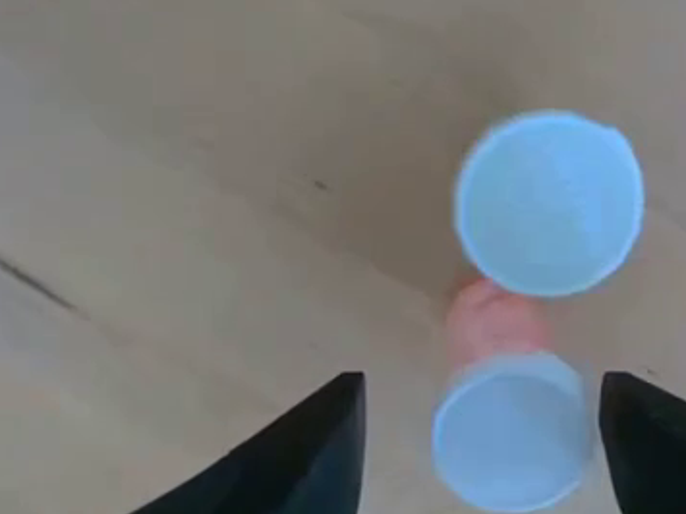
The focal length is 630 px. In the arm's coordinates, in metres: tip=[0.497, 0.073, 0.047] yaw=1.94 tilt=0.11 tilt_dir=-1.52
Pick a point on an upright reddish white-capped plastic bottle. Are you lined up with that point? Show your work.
Upright reddish white-capped plastic bottle: pixel (511, 431)
Spot straight below the gripper: (488, 396)
Offset right in the picture ≈ 0.004 m
Offset up in the picture ≈ 0.002 m
Picture right, in the arm's axes = (cos(yaw), sin(yaw)) = (cos(1.94), sin(1.94)) = (-0.361, 0.933)
Picture up, in the arm's axes = (-sin(yaw), cos(yaw)) = (-0.933, -0.361)
Move = offset right × picture right + offset up × picture up = 0.004 × (-0.361, 0.933) + 0.002 × (-0.933, -0.361) = (-0.003, 0.003) m
New position = tip + move = (0.497, 0.073) + (-0.003, 0.003) = (0.494, 0.076) m
Distance to move = √((-0.003)² + 0.003²) = 0.004 m
Lined up (within 0.02 m)? 0.004 < 0.02, so yes
